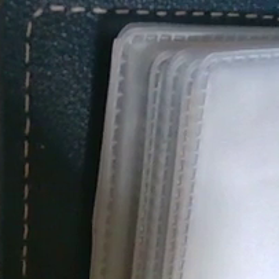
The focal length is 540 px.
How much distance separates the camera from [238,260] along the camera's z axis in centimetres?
8.7

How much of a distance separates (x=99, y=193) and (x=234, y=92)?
0.023 meters

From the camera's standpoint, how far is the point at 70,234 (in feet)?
0.247

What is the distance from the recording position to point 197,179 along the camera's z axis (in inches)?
3.03

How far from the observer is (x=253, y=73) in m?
0.078

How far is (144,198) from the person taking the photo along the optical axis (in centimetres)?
7.6

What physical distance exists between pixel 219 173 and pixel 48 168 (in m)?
0.025

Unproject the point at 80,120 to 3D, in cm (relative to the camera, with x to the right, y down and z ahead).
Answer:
(-0.8, -0.2, 7.2)

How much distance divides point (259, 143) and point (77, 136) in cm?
2.8

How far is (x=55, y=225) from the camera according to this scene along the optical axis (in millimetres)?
74

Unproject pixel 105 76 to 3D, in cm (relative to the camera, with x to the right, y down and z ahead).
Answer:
(-0.5, -0.8, 7.2)

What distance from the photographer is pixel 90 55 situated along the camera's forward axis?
0.070 meters

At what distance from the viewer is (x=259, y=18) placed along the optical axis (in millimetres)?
86

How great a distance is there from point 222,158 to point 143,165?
1.2 cm

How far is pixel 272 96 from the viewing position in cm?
8.1

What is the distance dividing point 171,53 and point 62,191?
0.023 metres

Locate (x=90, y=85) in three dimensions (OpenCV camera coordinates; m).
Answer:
(-0.007, -0.007, 0.071)
